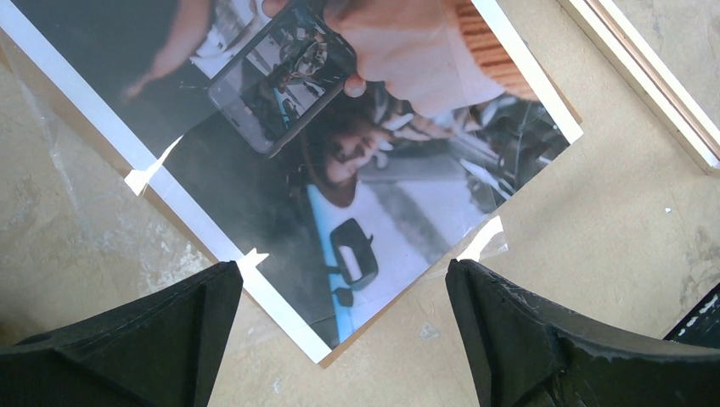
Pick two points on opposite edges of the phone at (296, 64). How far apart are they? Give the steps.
Real size ≈ 10.3 cm
Endpoints: (234, 126), (331, 30)
Size in pixels = √((331 − 234)² + (126 − 30)²) = 136 px
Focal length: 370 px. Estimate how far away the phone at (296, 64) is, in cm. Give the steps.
Distance = focal length × real size / size in pixels = 370 × 10.3 / 136 = 28.0 cm
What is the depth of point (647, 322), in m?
0.346
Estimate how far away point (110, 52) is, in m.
0.254
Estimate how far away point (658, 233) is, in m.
0.338
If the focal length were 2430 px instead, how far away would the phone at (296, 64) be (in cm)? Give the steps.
Distance = focal length × real size / size in pixels = 2430 × 10.3 / 136 = 184.0 cm
